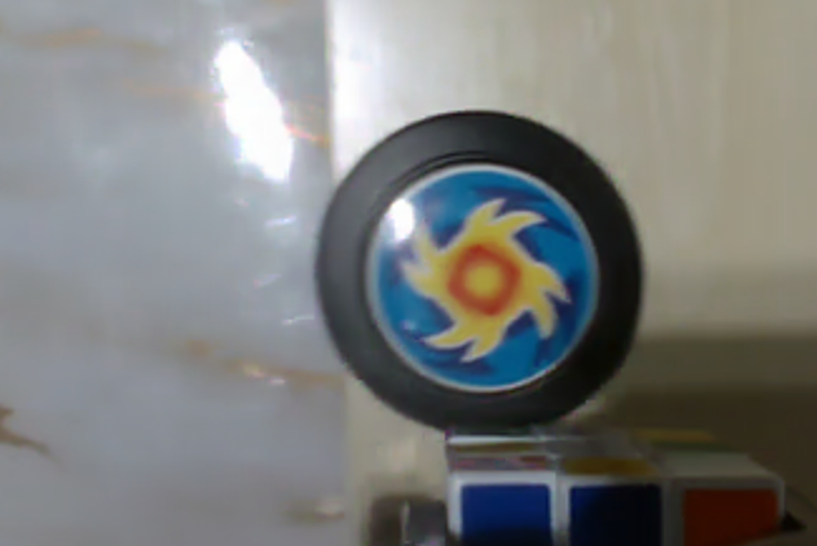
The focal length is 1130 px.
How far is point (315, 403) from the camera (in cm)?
41.2
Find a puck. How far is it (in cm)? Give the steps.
Position in the image: (476, 245)
Opposite edges: (318, 269), (639, 269)
Apparent size = 639 − 318 = 321 px
Physical size ≈ 7.2 cm
Depth = focal length × physical size ÷ apparent size = 1130 × 7.2 ÷ 321 = 25.3 cm
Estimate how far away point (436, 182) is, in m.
0.249
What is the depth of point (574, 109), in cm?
27.7
